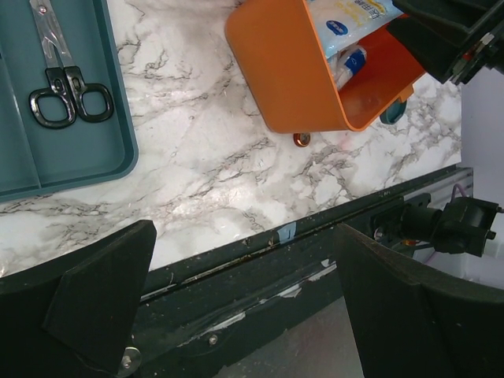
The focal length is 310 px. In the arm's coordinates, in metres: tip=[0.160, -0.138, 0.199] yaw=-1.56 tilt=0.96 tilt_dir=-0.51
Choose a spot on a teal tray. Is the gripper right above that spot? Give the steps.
Teal tray: pixel (42, 161)
Spot straight below the gripper: (136, 199)
Offset right in the image ≈ -0.075 m
Offset up in the image ≈ 0.037 m
Image right, in the arm's axes = (cos(yaw), sin(yaw)) = (cos(-1.56), sin(-1.56)) = (0.011, -1.000)
Image up, in the arm's axes = (-sin(yaw), cos(yaw)) = (1.000, 0.011)
Move = offset right × image right + offset up × image up = -0.075 × (0.011, -1.000) + 0.037 × (1.000, 0.011) = (0.036, 0.075) m
Goal = tip + move = (0.160, -0.138) + (0.036, 0.075) = (0.196, -0.063) m
Length of the move = √(0.036² + 0.075²) = 0.083 m
Lined up (within 0.02 m)? 0.083 ≥ 0.02, so no
